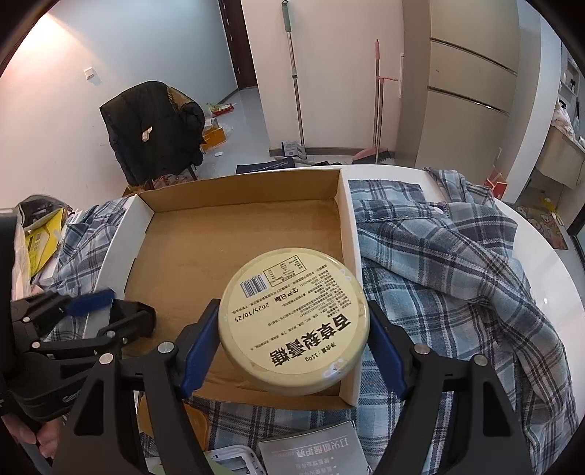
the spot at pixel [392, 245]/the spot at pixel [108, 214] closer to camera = the spot at pixel [392, 245]
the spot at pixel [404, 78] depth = 93.2 centimeters
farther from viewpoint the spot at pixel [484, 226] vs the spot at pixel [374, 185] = the spot at pixel [374, 185]
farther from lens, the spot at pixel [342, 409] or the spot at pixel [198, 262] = the spot at pixel [198, 262]
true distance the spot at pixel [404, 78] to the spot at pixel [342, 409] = 150.2 centimeters
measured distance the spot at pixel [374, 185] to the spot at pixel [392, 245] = 9.3 centimeters
